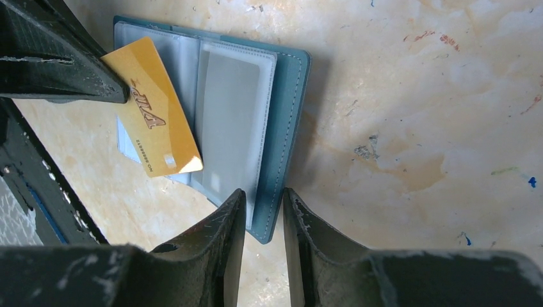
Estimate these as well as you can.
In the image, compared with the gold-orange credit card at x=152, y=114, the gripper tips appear lower.
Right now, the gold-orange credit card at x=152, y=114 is 91 mm from the gripper tips.
